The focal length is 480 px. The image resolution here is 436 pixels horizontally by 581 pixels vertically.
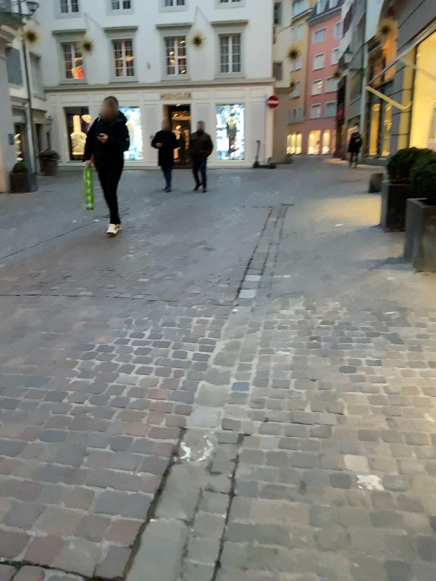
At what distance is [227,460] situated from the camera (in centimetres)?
199

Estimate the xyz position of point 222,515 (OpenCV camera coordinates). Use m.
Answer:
(0.02, 0.81, 1.69)

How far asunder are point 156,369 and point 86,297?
56.1 inches

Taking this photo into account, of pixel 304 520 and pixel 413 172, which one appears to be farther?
pixel 413 172

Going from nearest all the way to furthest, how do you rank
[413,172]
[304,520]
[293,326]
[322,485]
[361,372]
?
[304,520] → [322,485] → [361,372] → [293,326] → [413,172]

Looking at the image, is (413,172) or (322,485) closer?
(322,485)

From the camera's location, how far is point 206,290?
4.14m

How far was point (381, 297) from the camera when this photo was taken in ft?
12.6

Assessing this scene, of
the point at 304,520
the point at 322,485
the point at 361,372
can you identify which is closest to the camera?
the point at 304,520

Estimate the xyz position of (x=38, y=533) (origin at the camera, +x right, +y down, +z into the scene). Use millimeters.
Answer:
(-588, 821, 1588)

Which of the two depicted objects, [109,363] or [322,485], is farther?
[109,363]

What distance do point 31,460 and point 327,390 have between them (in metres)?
1.43

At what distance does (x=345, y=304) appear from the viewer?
3.73m

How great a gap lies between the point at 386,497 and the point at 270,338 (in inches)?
59.1

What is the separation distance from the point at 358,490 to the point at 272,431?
0.48 metres

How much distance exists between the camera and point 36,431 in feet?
6.99

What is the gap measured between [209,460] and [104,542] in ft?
1.81

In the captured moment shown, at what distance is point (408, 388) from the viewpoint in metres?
2.45

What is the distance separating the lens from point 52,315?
11.5ft

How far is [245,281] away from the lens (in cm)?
441

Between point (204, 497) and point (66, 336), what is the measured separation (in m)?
1.72

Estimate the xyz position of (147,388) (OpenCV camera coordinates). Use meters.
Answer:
(-0.36, 0.55, 2.53)

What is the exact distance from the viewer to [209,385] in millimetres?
2574
